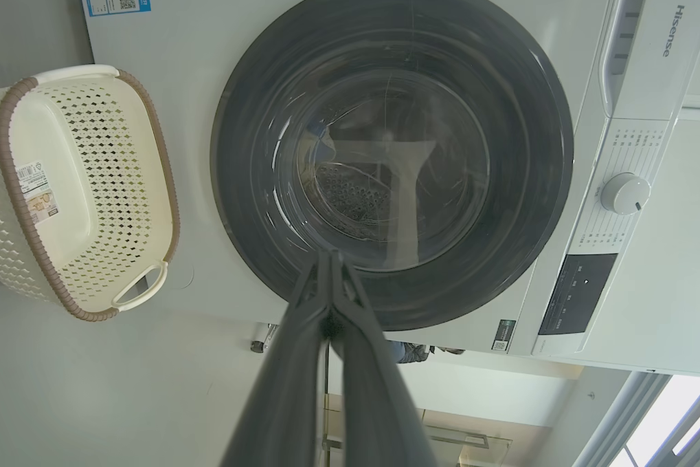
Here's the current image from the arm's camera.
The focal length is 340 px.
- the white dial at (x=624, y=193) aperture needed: 52 mm
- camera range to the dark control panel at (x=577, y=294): 464 mm
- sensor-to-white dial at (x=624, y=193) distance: 391 mm
